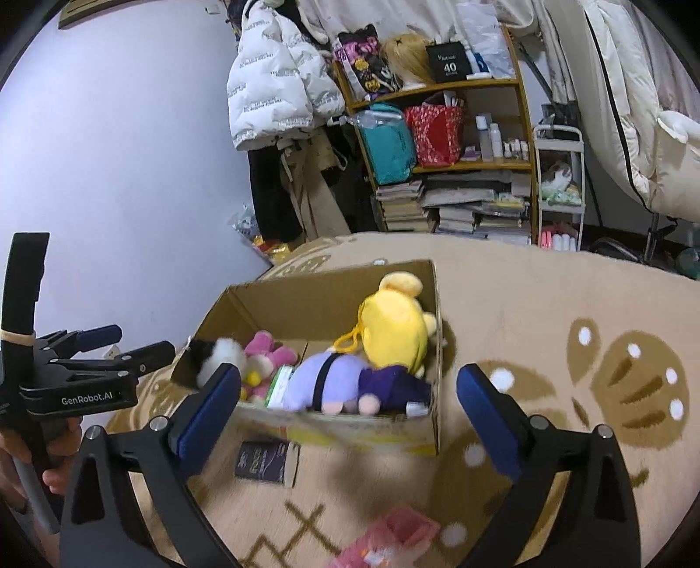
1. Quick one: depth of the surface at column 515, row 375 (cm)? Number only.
23.0
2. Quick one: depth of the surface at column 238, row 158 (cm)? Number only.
114.9
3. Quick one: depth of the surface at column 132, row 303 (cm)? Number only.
88.1
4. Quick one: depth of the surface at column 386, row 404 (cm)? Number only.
15.2
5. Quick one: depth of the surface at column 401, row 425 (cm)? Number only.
14.2
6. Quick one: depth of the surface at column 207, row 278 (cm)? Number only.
116.6
